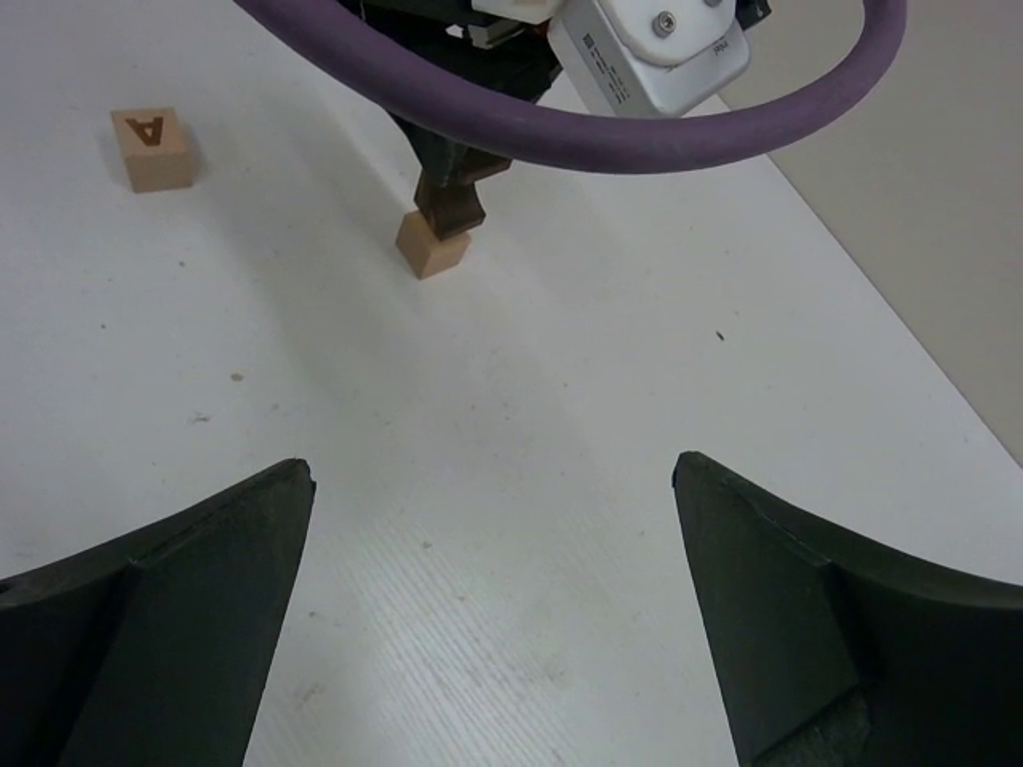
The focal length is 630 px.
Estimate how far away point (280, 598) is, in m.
0.129
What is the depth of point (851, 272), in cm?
53.9
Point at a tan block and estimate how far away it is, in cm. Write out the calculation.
Pixel: (427, 254)
Edge pixels: (398, 235), (459, 263)
Size in the image = √((459 - 398)² + (263 - 235)²) = 67 px
Physical size ≈ 4.0 cm
Depth = focal length × physical size / size in the image = 630 × 4.0 / 67 = 37.6 cm
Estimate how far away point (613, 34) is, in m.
0.159
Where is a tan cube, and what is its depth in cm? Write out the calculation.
Pixel: (157, 158)
Edge pixels: (121, 156), (186, 140)
Size in the image = √((186 - 121)² + (156 - 140)²) = 67 px
Physical size ≈ 3.2 cm
Depth = focal length × physical size / size in the image = 630 × 3.2 / 67 = 30.1 cm
